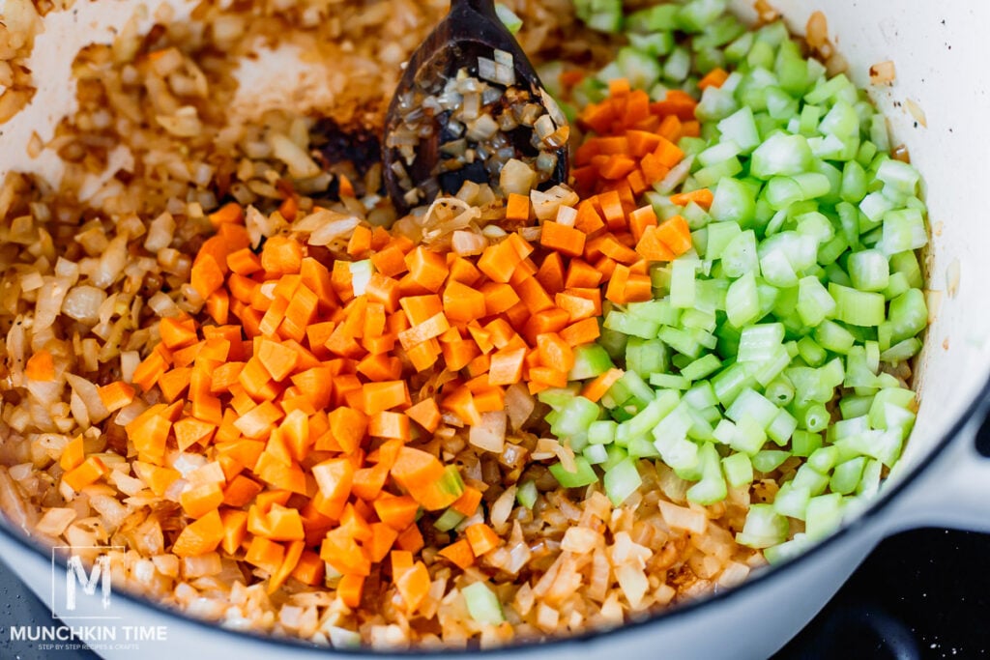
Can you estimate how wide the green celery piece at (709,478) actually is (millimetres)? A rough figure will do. 9
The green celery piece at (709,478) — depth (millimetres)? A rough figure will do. 327
